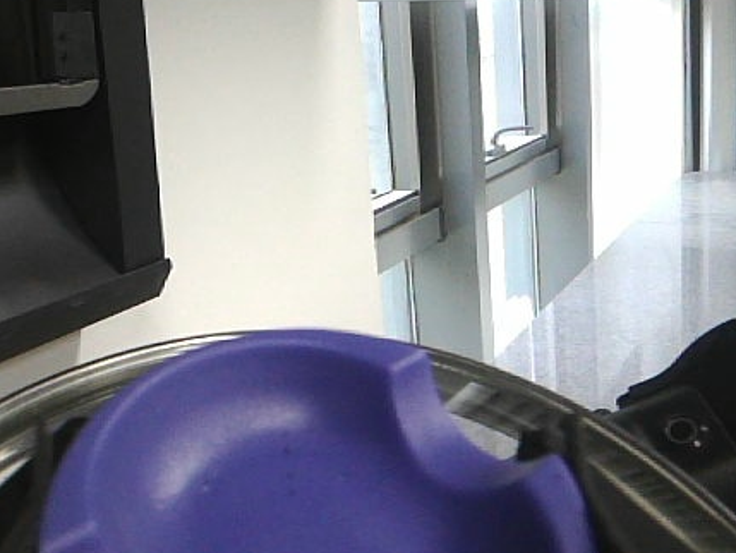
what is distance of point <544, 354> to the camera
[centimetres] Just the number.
120.6

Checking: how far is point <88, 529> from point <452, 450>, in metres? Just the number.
0.045

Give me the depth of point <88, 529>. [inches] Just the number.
3.5

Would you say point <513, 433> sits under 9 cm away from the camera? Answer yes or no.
No.

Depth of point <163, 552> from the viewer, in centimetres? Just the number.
9.4

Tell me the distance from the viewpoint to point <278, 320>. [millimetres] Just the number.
722

